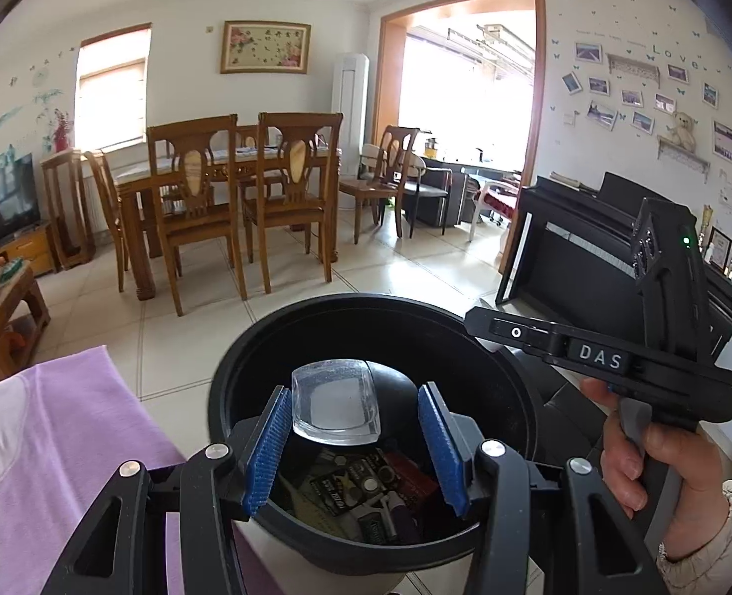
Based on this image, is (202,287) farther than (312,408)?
Yes

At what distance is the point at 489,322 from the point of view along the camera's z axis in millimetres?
194

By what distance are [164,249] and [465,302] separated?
182.1 cm

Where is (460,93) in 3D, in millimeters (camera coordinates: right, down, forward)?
(1458, -3149, 3818)

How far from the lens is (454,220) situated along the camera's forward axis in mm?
3325

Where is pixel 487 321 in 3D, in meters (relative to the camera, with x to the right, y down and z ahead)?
(0.082, 0.015, 0.195)

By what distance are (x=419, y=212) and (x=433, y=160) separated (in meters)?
0.573

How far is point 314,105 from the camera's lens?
3.122 meters

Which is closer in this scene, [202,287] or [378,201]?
[202,287]

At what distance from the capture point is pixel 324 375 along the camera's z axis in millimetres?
133

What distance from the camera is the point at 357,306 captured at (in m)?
0.348

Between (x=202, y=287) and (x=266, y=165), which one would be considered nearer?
(x=266, y=165)

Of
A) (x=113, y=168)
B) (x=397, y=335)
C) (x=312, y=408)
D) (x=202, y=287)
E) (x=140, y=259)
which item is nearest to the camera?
(x=312, y=408)

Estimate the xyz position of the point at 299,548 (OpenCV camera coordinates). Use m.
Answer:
(-0.033, 0.126, 0.115)

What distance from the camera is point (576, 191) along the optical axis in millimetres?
1308

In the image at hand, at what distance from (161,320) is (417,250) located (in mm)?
2055

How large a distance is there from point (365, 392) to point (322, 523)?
0.994 feet

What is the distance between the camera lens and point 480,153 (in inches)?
152.01

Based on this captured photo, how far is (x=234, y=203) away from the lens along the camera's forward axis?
1431 mm

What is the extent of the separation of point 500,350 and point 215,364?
49.86 inches

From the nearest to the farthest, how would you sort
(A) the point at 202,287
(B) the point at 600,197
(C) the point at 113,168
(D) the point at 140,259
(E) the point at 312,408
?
(E) the point at 312,408
(B) the point at 600,197
(D) the point at 140,259
(A) the point at 202,287
(C) the point at 113,168

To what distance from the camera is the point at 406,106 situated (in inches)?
139.92

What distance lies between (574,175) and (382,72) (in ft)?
8.532
